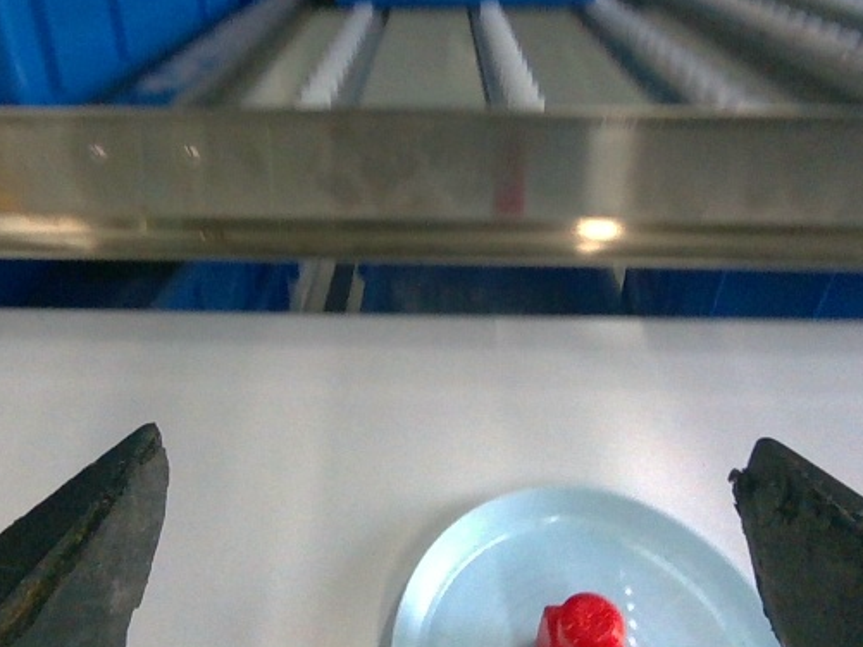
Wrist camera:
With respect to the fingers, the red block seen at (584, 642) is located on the right.
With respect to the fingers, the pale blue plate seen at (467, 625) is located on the right.
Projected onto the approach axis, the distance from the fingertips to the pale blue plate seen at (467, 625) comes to 0.136 meters.
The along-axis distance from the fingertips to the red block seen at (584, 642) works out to 0.104 meters.
